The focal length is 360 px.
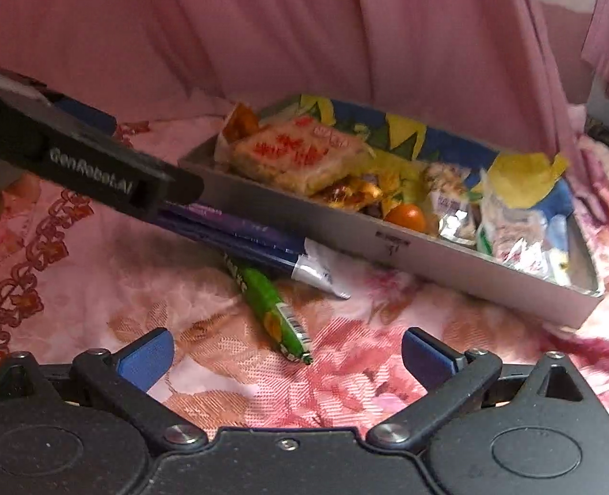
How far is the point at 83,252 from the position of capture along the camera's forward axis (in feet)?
0.767

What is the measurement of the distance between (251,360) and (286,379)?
22mm

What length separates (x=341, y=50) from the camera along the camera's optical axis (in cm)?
45.5

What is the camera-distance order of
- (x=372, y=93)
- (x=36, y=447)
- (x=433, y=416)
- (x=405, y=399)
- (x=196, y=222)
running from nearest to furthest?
(x=36, y=447) < (x=433, y=416) < (x=405, y=399) < (x=196, y=222) < (x=372, y=93)

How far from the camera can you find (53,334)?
0.178 meters

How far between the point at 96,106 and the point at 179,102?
11.9 centimetres

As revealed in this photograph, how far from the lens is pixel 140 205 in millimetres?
136

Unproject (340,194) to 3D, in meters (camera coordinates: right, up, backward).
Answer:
(0.028, 0.042, -0.281)

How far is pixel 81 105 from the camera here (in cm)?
19.2

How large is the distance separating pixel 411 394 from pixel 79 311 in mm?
213

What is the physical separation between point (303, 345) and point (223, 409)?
0.056 m

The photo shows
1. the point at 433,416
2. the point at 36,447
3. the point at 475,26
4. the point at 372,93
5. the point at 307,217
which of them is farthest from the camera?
the point at 372,93

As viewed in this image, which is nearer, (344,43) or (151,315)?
(151,315)

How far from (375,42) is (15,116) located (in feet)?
1.497

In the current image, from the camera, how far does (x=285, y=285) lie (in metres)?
0.235

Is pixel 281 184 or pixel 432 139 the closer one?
pixel 281 184

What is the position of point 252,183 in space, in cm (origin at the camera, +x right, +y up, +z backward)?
(-3.8, 4.7, -25.8)

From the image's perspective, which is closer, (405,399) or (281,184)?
(405,399)

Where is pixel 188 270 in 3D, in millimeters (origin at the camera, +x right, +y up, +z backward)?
(-80, -16, -236)

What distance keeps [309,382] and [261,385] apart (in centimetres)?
2.7

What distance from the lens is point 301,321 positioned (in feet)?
0.713

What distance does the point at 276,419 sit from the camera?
0.171 m

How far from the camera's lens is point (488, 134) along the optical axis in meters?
0.458
